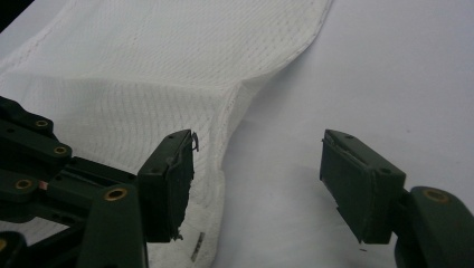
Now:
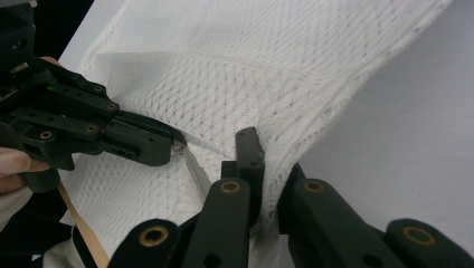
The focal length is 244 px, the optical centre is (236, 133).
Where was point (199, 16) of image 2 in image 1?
[124, 44]
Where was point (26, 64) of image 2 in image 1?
out of view
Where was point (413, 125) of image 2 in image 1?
[275, 128]
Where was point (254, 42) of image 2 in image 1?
[170, 69]
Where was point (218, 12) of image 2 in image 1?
[142, 43]
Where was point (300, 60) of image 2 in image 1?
[203, 83]
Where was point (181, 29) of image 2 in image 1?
[106, 54]
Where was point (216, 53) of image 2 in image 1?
[136, 75]
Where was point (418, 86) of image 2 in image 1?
[279, 101]
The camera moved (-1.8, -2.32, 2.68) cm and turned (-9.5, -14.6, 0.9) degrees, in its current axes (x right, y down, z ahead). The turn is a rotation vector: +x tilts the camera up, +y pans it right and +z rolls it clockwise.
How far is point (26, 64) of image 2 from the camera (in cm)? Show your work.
In image 1: out of view, so can't triangulate
Depth by eye: about 15.2 cm
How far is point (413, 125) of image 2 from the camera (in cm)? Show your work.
In image 1: (275, 128)
Lens distortion: small
Corrected for the turn = (275, 128) rotated by (9.5, 14.6, -0.9) degrees = (344, 84)
Disparity in x = 344 - 413 = -69 px
Pixels from centre = 344 - 236 = 108 px
Depth = (focal length * move right - pixels from centre * move ahead) / disparity = (244 * (-1.8) - 108 * 2.68) / (-69) = (-439.2 - 289.44) / (-69) = -728.64 / (-69) = 10.6 cm
